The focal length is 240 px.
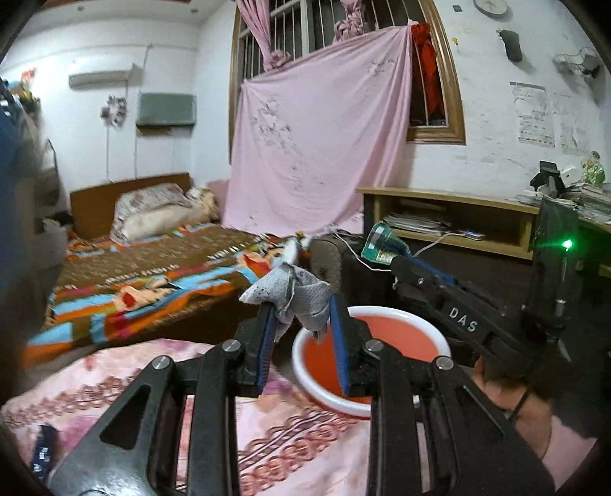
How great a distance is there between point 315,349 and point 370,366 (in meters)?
0.37

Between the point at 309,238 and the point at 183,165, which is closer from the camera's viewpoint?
the point at 309,238

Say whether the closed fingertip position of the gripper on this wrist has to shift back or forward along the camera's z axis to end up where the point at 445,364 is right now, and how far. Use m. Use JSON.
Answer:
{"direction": "back", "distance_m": 0.069}

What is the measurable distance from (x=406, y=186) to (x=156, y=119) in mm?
2535

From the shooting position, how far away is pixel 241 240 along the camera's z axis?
1394 mm

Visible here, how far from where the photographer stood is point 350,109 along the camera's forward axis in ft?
3.60

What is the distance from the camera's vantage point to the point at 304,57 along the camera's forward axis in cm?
116.3

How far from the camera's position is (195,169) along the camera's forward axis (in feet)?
7.92

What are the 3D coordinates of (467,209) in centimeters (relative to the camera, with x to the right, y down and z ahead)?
(60.8, -12.4, 69.7)

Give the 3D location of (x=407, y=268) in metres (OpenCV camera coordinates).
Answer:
(0.089, 0.021, 0.181)

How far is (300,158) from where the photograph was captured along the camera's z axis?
54.91 inches

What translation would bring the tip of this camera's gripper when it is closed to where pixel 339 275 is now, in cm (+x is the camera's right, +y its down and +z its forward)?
(15.1, 9.4, 79.4)

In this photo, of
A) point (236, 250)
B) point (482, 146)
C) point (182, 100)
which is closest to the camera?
point (482, 146)

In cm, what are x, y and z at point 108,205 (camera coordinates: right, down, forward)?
(-192.7, -37.9, 174.1)

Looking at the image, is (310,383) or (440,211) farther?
(440,211)

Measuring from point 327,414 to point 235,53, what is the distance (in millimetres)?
2486

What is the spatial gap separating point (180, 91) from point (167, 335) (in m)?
2.82

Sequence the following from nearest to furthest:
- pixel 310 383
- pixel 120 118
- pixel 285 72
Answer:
1. pixel 310 383
2. pixel 285 72
3. pixel 120 118

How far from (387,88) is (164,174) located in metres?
2.35

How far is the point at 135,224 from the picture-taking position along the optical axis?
1601 mm

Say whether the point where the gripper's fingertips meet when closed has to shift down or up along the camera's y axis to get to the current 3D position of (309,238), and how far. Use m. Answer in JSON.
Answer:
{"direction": "up", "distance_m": 0.055}

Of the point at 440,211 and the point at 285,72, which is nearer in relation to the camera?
the point at 440,211

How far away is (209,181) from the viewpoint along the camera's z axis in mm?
2245

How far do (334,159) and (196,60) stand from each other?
102.66 inches

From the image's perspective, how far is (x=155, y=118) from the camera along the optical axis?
6.377ft

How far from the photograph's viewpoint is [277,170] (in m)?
1.53

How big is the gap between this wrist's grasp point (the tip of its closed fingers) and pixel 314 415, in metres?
0.17
